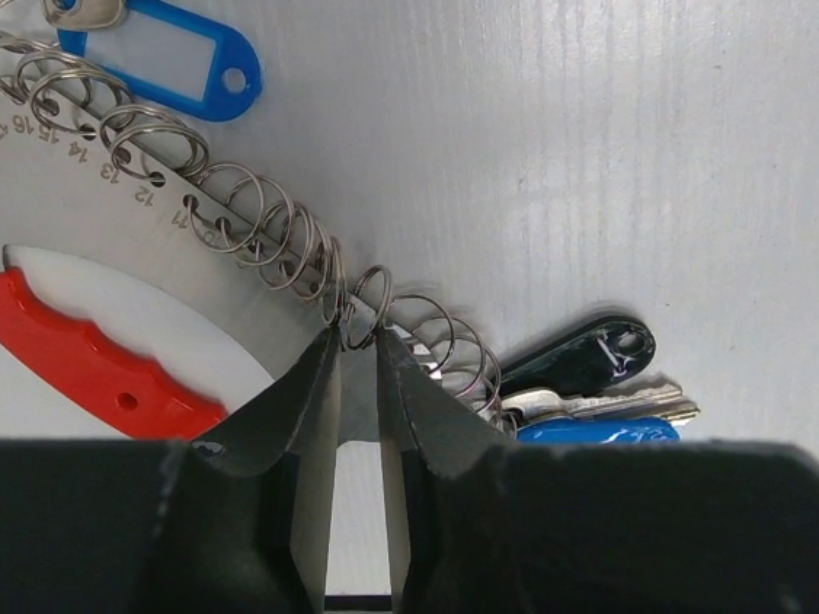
the blue tag at (234, 76) side-to-side offset from the fingertips (cm; use signs: + is left) ... 2.8
the blue tag at (234, 76) forward offset from the fingertips along the gripper's axis (cm) ... 3.8
